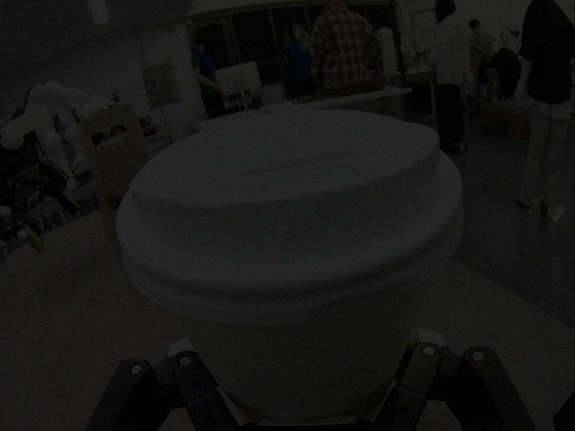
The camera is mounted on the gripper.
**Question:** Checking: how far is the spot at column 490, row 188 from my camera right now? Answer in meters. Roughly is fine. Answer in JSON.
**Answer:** {"result_m": 2.3}

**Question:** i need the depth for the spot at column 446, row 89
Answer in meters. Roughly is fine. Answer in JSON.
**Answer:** {"result_m": 2.8}

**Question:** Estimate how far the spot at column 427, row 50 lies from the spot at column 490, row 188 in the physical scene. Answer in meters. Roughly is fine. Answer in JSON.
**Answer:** {"result_m": 3.4}

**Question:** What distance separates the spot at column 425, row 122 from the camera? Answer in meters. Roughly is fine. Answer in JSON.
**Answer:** {"result_m": 4.4}

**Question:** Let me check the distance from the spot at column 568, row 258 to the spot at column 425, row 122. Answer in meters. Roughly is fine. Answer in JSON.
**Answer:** {"result_m": 3.5}

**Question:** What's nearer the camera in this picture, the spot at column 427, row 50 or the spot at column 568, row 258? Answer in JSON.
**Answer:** {"result": "spot at column 568, row 258"}

